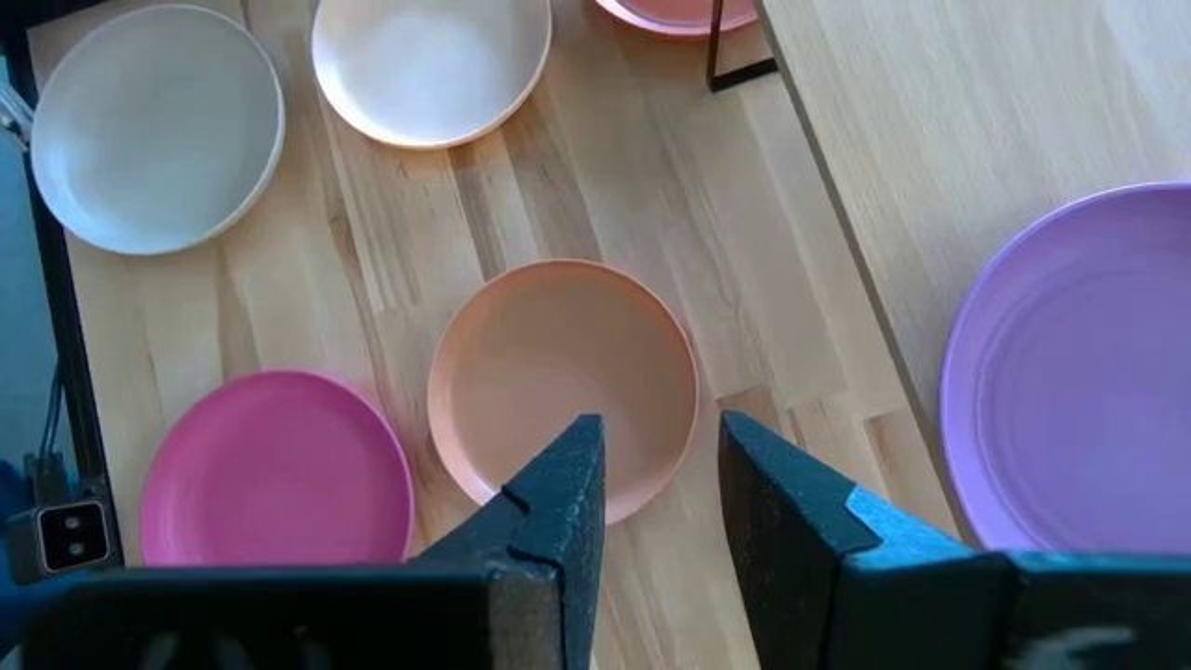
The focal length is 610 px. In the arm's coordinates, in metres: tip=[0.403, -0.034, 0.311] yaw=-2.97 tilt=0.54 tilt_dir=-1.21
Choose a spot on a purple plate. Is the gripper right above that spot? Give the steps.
Purple plate: pixel (1091, 373)
Where the gripper would land: (672, 442)
Offset right in the image ≈ 0.184 m
Offset up in the image ≈ 0.031 m
Image right, in the arm's axes = (cos(yaw), sin(yaw)) = (cos(-2.97), sin(-2.97)) = (-0.985, -0.171)
Image up, in the arm's axes = (-sin(yaw), cos(yaw)) = (0.171, -0.985)
Move = offset right · image right + offset up · image up = 0.184 · (-0.985, -0.171) + 0.031 · (0.171, -0.985) = (-0.176, -0.062) m
New position = tip + move = (0.403, -0.034) + (-0.176, -0.062) = (0.227, -0.096) m
Distance to move = √((-0.176)² + (-0.062)²) = 0.187 m
Lined up (within 0.02 m)? 0.187 ≥ 0.02, so no
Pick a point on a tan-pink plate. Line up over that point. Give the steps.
Tan-pink plate: pixel (557, 380)
Where the gripper would land: (672, 442)
Offset right in the image ≈ -0.081 m
Offset up in the image ≈ 0.043 m
Image right, in the arm's axes = (cos(yaw), sin(yaw)) = (cos(-2.97), sin(-2.97)) = (-0.985, -0.171)
Image up, in the arm's axes = (-sin(yaw), cos(yaw)) = (0.171, -0.985)
Move = offset right · image right + offset up · image up = -0.081 · (-0.985, -0.171) + 0.043 · (0.171, -0.985) = (0.087, -0.029) m
New position = tip + move = (0.403, -0.034) + (0.087, -0.029) = (0.490, -0.063) m
Distance to move = √(0.087² + (-0.029)²) = 0.092 m
Lined up before the move (within 0.02 m)? 0.092 ≥ 0.02, so no
